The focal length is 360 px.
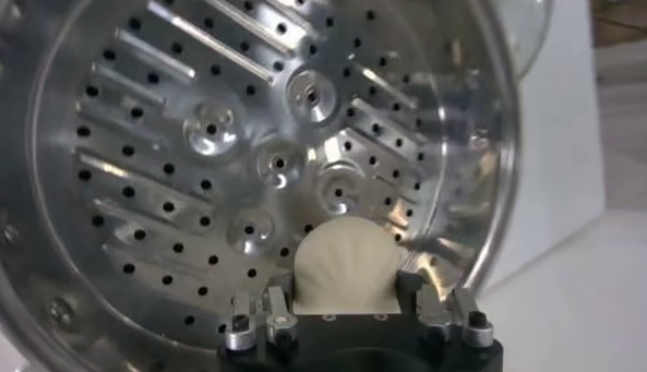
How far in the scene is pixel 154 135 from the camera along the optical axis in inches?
8.78

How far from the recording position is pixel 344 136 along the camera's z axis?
0.269 m

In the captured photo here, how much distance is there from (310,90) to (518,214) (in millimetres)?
453

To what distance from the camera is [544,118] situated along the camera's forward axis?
0.549 m

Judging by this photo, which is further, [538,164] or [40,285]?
[538,164]

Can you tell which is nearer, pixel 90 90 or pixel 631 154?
pixel 90 90

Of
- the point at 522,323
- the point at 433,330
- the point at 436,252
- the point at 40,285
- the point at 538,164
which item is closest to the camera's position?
the point at 433,330

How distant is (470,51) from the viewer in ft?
0.796

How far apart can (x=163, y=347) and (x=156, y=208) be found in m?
0.091

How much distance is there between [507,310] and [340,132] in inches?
16.75

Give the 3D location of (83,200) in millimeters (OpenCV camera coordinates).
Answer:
(-142, 8, 214)

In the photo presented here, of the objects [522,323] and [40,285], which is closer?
[40,285]

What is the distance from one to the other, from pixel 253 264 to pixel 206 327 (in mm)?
55

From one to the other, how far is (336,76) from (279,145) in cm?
6.5

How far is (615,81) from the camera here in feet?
3.757

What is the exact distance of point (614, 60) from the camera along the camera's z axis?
3.562 feet

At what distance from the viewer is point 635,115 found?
1036mm

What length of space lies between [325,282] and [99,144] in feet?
0.508

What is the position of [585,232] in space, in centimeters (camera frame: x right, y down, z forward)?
(46.3, 8.3, 61.9)

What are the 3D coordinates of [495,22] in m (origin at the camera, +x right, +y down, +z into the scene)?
(0.103, -0.098, 0.216)

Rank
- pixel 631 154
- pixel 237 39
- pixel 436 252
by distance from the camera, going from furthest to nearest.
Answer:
1. pixel 631 154
2. pixel 436 252
3. pixel 237 39

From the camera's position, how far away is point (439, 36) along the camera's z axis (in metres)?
0.257

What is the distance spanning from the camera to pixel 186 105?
0.227m
